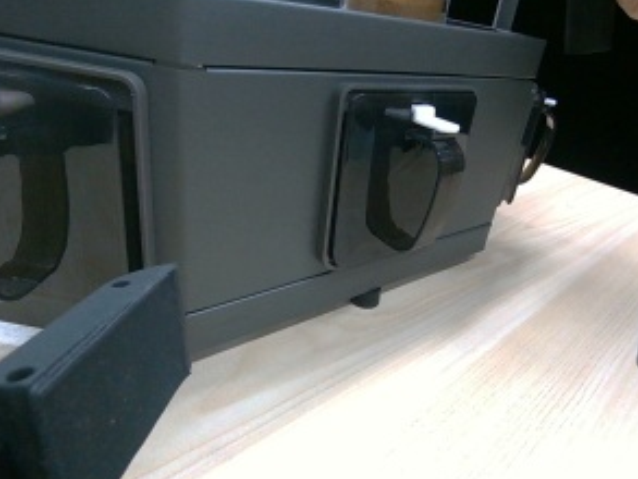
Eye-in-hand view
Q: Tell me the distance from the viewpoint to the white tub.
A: not in view
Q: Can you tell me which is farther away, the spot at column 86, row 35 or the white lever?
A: the white lever
